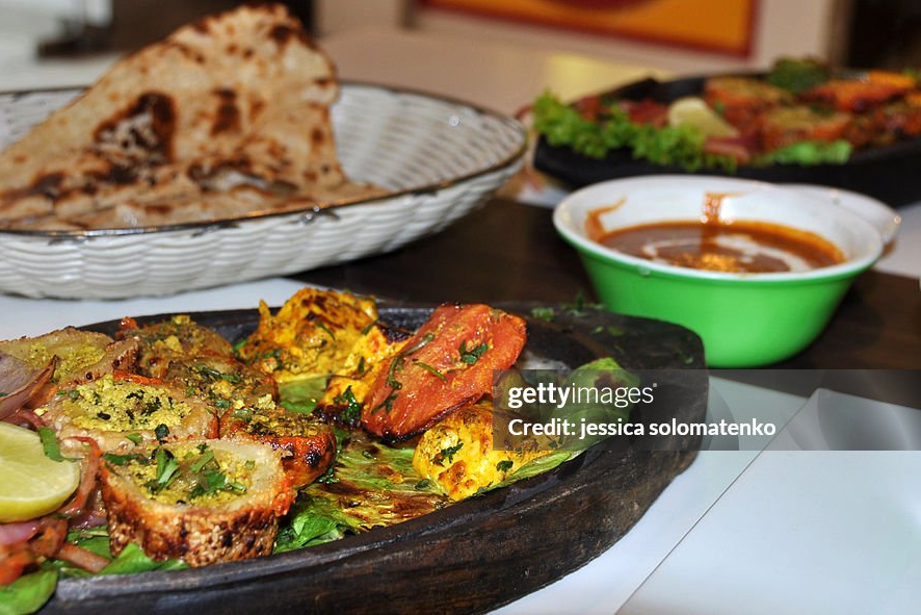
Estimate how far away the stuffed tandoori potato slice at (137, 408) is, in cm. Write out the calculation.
Edge pixels: (48, 426), (206, 404)
Physical size ≈ 4.4 cm
Apparent size = √((206 − 48)² + (426 − 404)²) = 160 px
Focal length ≈ 1330 px
Distance from the camera = focal length × physical size / apparent size = 1330 × 4.4 / 160 = 36.6 cm
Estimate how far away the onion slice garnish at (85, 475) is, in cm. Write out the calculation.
Edge pixels: (88, 437), (73, 518)
Physical size ≈ 2.1 cm
Apparent size = √((88 − 73)² + (518 − 437)²) = 82 px
Distance from the camera = focal length × physical size / apparent size = 1330 × 2.1 / 82 = 34.1 cm
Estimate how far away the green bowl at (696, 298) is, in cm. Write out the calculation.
Edge pixels: (551, 217), (883, 250)
Physical size ≈ 12.7 cm
Apparent size = √((883 − 551)² + (250 − 217)²) = 334 px
Distance from the camera = focal length × physical size / apparent size = 1330 × 12.7 / 334 = 50.6 cm
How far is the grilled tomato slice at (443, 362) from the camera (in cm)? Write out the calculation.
Edge pixels: (500, 309), (382, 438)
Physical size ≈ 5.4 cm
Apparent size = √((500 − 382)² + (438 − 309)²) = 175 px
Distance from the camera = focal length × physical size / apparent size = 1330 × 5.4 / 175 = 41.0 cm
